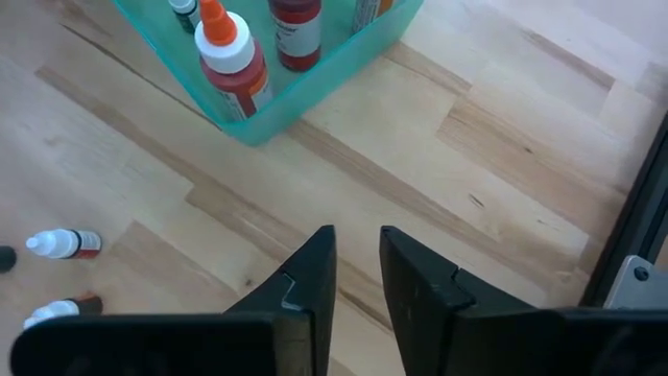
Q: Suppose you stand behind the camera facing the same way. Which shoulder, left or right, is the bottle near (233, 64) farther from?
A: right
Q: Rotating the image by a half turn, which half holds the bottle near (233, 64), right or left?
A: right
